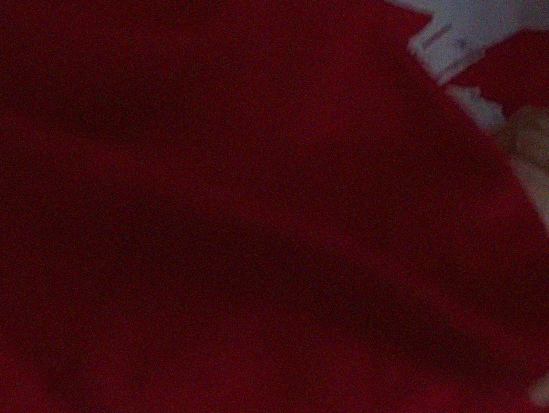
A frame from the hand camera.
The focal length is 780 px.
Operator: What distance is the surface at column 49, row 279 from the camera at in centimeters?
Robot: 11.6 cm.
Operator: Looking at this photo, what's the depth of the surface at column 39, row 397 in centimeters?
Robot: 15.6 cm.
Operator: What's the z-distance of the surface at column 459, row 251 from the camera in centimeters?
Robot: 12.3 cm.
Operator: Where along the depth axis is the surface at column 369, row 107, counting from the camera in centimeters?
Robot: 12.6 cm.
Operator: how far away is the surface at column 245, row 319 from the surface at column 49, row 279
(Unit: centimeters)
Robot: 2.9 cm.
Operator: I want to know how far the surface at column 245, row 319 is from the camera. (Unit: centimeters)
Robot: 11.7 cm.
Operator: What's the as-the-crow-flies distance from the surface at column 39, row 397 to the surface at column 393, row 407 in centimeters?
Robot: 7.3 cm.
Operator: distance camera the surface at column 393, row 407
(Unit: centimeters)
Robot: 11.9 cm.
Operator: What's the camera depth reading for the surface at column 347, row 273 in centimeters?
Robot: 11.2 cm.
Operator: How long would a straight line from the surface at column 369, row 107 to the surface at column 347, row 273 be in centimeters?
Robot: 3.0 cm.
